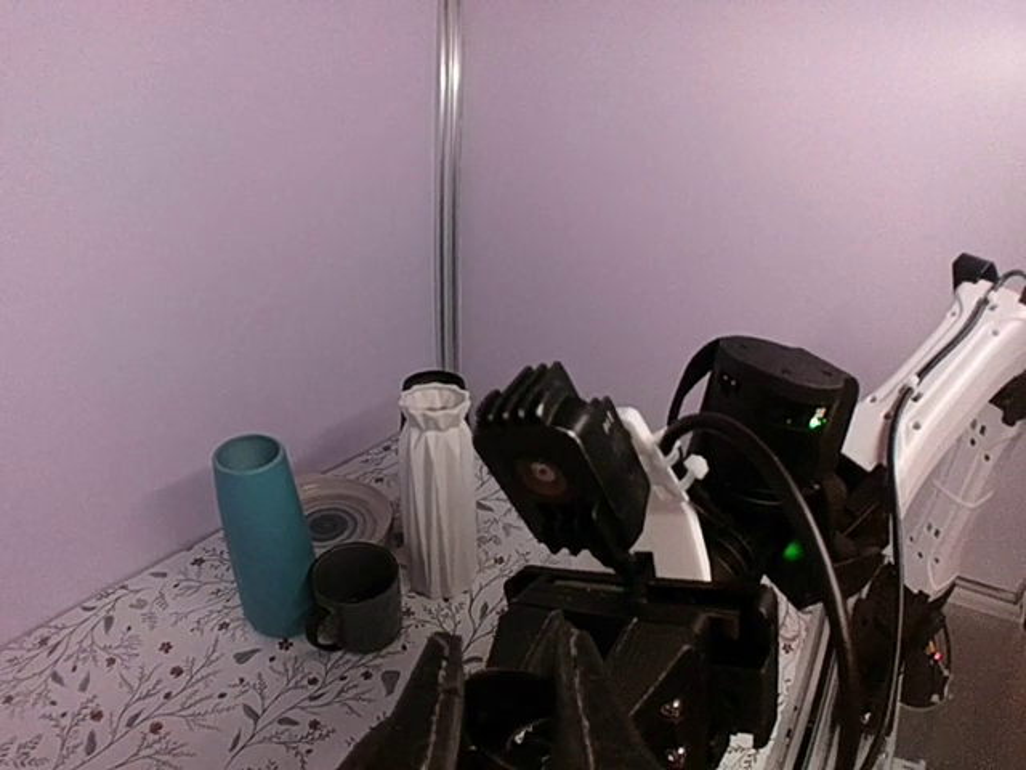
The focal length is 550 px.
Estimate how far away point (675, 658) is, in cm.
13.0
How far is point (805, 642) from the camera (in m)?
0.510
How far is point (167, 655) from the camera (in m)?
0.463
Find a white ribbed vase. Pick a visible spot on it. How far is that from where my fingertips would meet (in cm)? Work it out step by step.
Where the fingertips would meet: pixel (509, 654), depth: about 9.4 cm
White ribbed vase: pixel (438, 506), depth: about 53.6 cm
Ahead = object depth - fingertip depth = 53.6 - 9.4 = 44.2 cm
Right of the fingertips: about -7.0 cm
Down from the fingertips: about 7.7 cm
Straight-line distance = sqrt(ahead^2 + right^2 + down^2) = sqrt(44.2^2 + (-7.0)^2 + 7.7^2) = 45.4 cm
